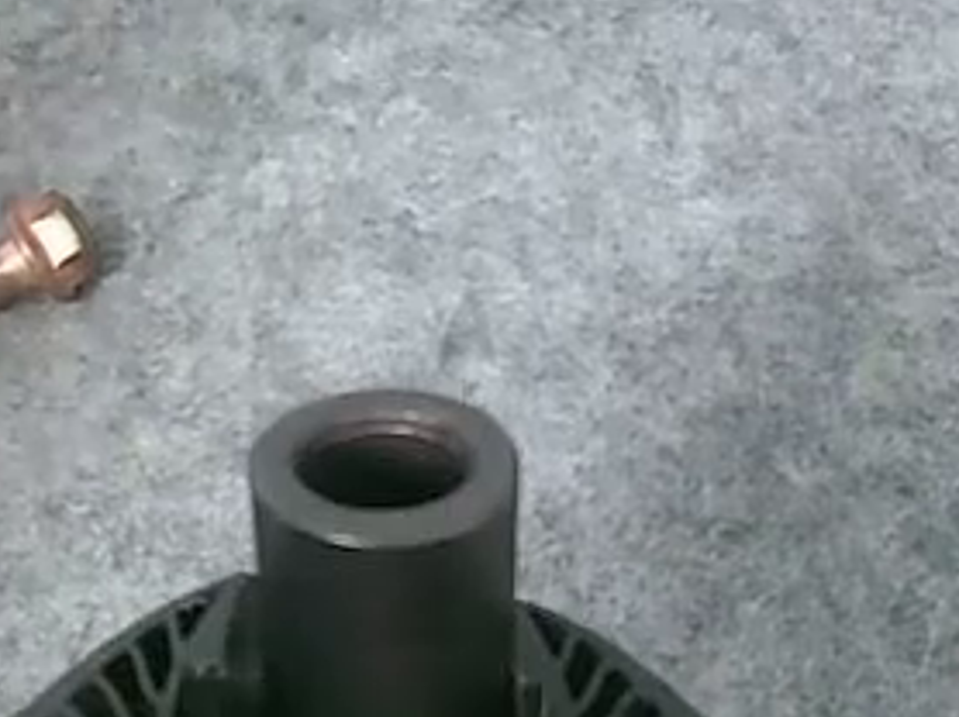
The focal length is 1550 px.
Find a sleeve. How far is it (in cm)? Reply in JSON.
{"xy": [384, 549], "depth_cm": 10.8}
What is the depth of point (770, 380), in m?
0.246
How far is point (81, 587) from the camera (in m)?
0.245
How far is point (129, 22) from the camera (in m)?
0.290
